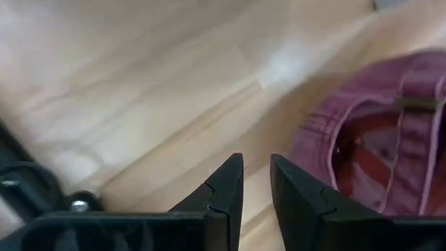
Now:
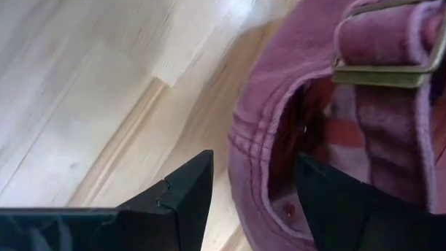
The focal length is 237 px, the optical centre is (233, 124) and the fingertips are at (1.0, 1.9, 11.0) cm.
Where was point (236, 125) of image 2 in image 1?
[314, 118]
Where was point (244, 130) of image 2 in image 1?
[322, 120]
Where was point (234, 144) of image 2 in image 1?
[309, 129]
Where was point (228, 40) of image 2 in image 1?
[302, 78]
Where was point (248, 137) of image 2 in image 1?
[324, 124]
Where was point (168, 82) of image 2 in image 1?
[262, 85]
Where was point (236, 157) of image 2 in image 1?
[310, 136]
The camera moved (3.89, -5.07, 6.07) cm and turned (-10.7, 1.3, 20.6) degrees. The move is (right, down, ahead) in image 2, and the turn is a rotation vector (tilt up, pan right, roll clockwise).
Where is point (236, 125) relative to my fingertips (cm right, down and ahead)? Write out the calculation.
Match in image 1: (314, 118)
Lens distortion: small
Corrected for the turn = (314, 118) rotated by (10.7, -1.3, -20.6) degrees = (295, 46)
Shift in y = 46 − 125 = -79 px
Pixels from centre = 46 − 124 = -78 px
Depth = (focal length × move down − pixels from centre × move ahead) / shift = (237 × (-5.07) − (-78) × 6.07) / (-79) = (-1201.59 − (-473.46)) / (-79) = -728.13 / (-79) = 9.2 cm
Right of the camera = (x − centre x) × depth / focal length = (236 − 233) × 9.2 / 237 = 0.1 cm
Down from the camera = (y − centre y) × depth / focal length = (125 − 124) × 9.2 / 237 = 0.0 cm
Offset = (right, down, depth) − fingertips = (0.1, 0.0, 9.2) − (1.0, 1.9, 11.0) = (-0.9, -1.9, -1.8) cm
Between the fingers? no
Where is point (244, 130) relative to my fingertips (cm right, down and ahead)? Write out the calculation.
Match in image 1: (322, 120)
Lens distortion: small
Corrected for the turn = (322, 120) rotated by (10.7, -1.3, -20.6) degrees = (304, 45)
Shift in y = 45 − 130 = -85 px
Pixels from centre = 45 − 124 = -79 px
Depth = (focal length × move down − pixels from centre × move ahead) / shift = (237 × (-5.07) − (-79) × 6.07) / (-85) = (-1201.59 − (-479.53)) / (-85) = -722.06 / (-85) = 8.5 cm
Right of the camera = (x − centre x) × depth / focal length = (244 − 233) × 8.5 / 237 = 0.4 cm
Down from the camera = (y − centre y) × depth / focal length = (130 − 124) × 8.5 / 237 = 0.2 cm
Offset = (right, down, depth) − fingertips = (0.4, 0.2, 8.5) − (1.0, 1.9, 11.0) = (-0.6, -1.7, -2.5) cm
Between the fingers? no
